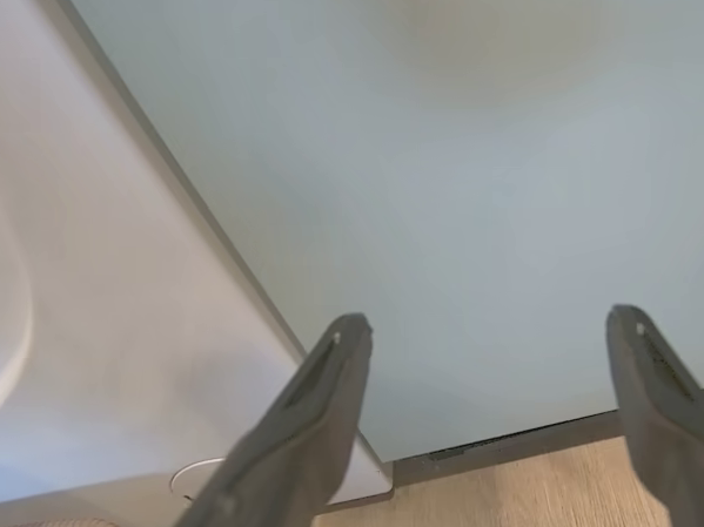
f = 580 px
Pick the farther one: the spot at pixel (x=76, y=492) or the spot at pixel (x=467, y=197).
the spot at pixel (x=76, y=492)
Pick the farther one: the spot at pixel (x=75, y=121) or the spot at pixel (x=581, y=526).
the spot at pixel (x=581, y=526)
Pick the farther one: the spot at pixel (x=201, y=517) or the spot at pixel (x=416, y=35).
the spot at pixel (x=416, y=35)
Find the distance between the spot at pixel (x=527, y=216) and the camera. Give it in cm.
around 30.3 cm
